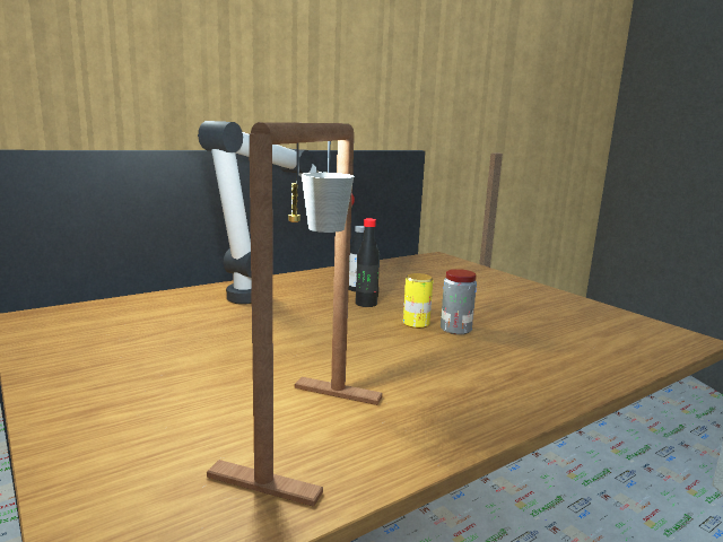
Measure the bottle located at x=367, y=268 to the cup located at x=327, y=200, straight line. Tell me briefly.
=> roughly 0.67 m
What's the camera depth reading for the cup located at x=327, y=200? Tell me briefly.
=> It's roughly 0.76 m from the lens.
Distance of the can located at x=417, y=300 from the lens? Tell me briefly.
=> Looks like 1.29 m.
